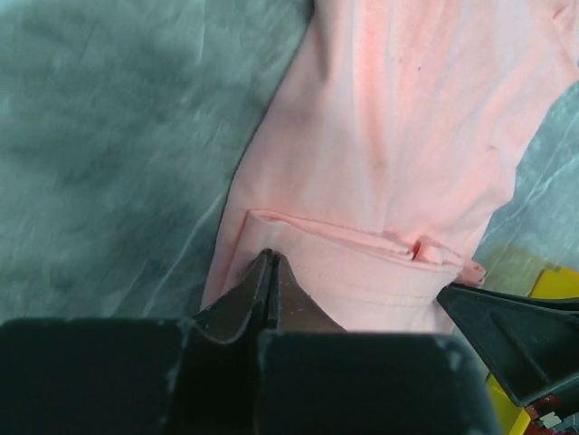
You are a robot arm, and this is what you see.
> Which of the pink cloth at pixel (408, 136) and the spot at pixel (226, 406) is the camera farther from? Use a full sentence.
Depth comparison of the pink cloth at pixel (408, 136) and the spot at pixel (226, 406): the farther is the pink cloth at pixel (408, 136).
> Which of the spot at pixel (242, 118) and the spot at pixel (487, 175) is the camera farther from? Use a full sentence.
Depth comparison of the spot at pixel (242, 118) and the spot at pixel (487, 175): the farther is the spot at pixel (487, 175).
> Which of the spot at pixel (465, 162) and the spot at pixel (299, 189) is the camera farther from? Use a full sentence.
Depth comparison of the spot at pixel (465, 162) and the spot at pixel (299, 189): the farther is the spot at pixel (465, 162).
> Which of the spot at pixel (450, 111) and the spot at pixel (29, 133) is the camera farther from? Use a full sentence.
Depth comparison of the spot at pixel (450, 111) and the spot at pixel (29, 133): the farther is the spot at pixel (450, 111).
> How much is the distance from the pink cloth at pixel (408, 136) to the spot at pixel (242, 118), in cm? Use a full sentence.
Measured in 3D, the distance from the pink cloth at pixel (408, 136) to the spot at pixel (242, 118) is 9.3 cm.
